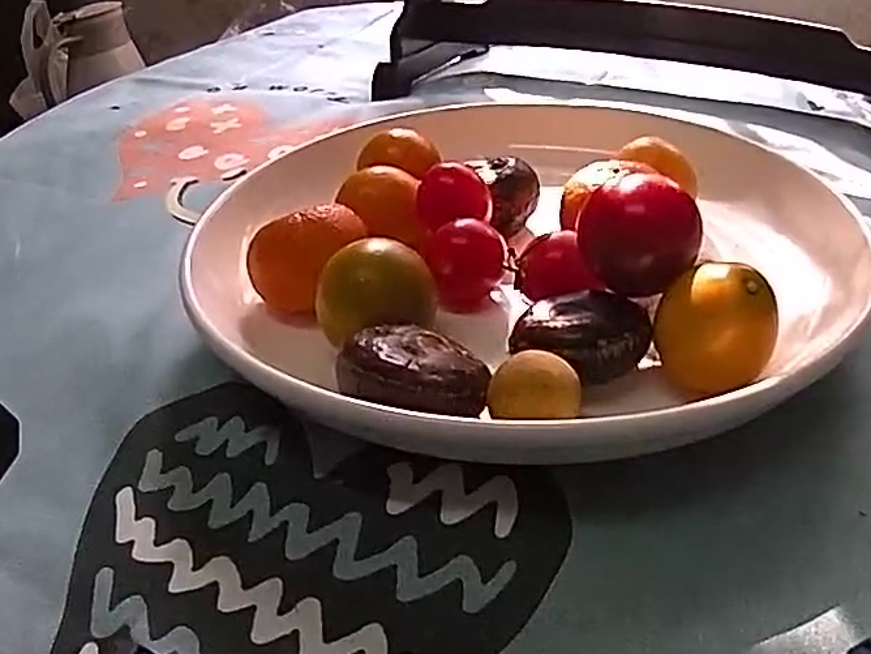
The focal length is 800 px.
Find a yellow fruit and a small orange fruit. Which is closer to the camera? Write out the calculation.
Yellow fruit: pixel (717, 320), depth ≈ 21.6 cm
Small orange fruit: pixel (291, 249), depth ≈ 26.3 cm
Depths: 21.6 < 26.3
Closer: yellow fruit
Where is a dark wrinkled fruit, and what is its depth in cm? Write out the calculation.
Pixel: (601, 332)
Edges: (530, 307), (642, 357)
Size in pixels = √((642 - 530)² + (357 - 307)²) = 123 px
True size ≈ 3.8 cm
Distance = focal length · true size / size in pixels = 800 · 3.8 / 123 = 24.7 cm
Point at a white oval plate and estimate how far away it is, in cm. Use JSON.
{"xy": [782, 219], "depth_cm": 32.1}
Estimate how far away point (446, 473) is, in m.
0.224
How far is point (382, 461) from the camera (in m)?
0.231
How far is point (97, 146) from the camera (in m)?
0.429
